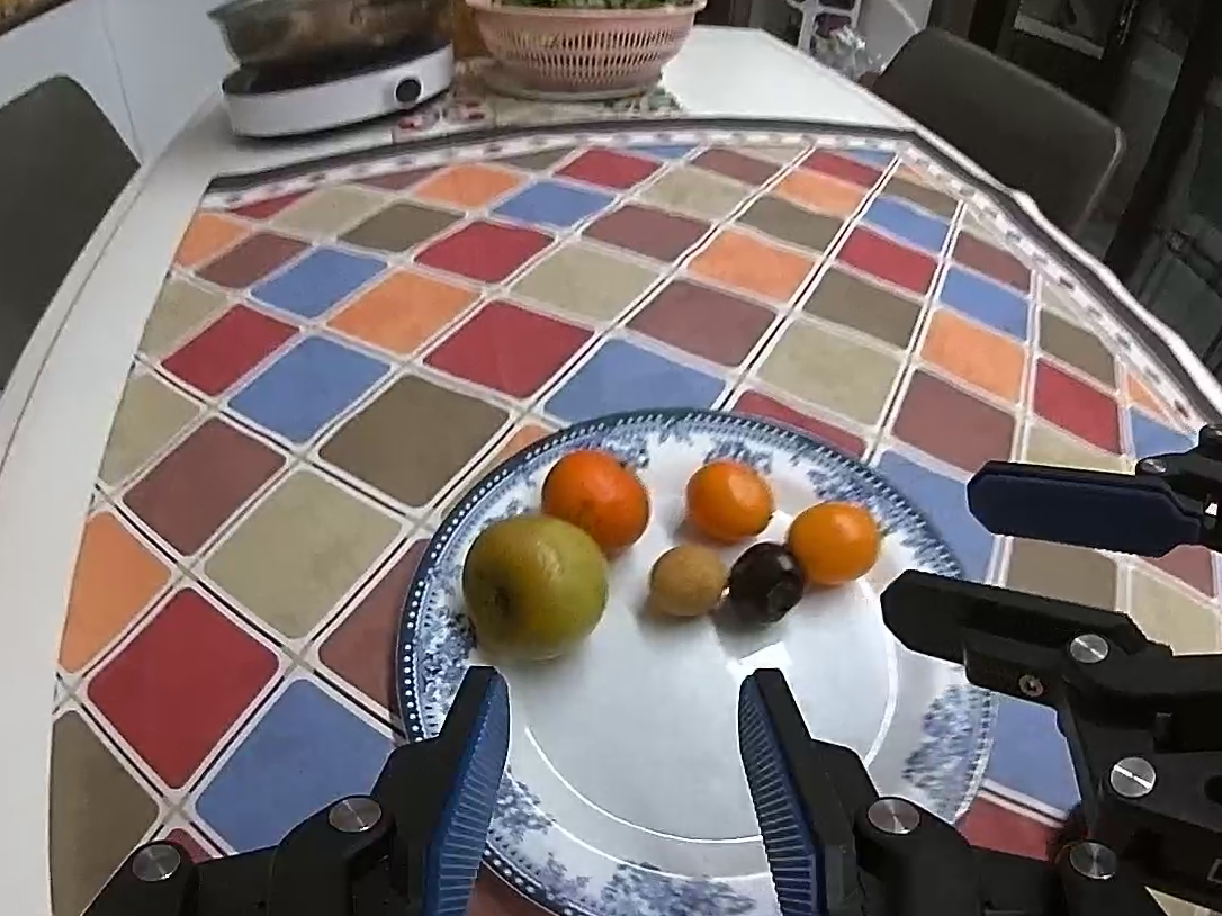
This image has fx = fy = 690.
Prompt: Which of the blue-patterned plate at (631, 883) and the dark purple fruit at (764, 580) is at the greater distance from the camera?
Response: dark purple fruit

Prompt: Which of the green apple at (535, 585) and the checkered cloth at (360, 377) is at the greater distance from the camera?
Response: checkered cloth

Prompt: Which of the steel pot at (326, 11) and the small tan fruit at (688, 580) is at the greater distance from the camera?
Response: steel pot

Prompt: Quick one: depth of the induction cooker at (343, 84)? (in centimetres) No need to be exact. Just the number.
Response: 50

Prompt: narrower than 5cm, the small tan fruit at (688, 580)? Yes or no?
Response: Yes.

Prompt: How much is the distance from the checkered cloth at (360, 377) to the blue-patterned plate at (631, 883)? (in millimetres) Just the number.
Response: 267

